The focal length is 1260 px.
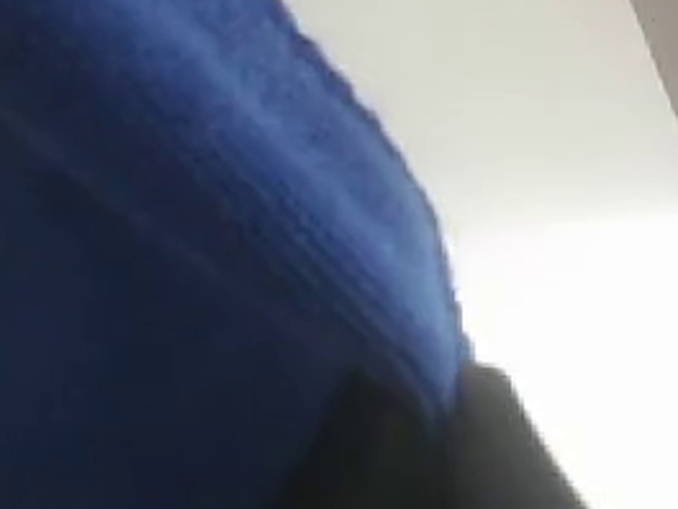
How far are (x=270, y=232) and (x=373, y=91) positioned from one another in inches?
16.40

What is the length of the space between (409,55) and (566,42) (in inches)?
4.68

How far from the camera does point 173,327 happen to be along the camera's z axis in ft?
0.387

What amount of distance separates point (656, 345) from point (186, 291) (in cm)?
56.9

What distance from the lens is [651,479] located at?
643 mm

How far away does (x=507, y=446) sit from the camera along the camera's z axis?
99 mm

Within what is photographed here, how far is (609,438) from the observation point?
24.39 inches

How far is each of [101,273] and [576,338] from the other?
50.7 cm

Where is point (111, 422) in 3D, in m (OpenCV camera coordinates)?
(-0.022, 0.016, 0.126)

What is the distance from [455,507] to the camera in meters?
0.094

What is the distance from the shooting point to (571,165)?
2.006 feet

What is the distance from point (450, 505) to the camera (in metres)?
0.095

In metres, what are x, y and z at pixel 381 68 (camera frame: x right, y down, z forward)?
(0.017, -0.077, 0.521)

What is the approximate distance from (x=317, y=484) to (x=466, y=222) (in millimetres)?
464

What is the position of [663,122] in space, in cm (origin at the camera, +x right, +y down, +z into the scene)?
(17.6, -7.1, 67.5)

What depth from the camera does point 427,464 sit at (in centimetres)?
10.1

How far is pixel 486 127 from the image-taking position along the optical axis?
0.567 m
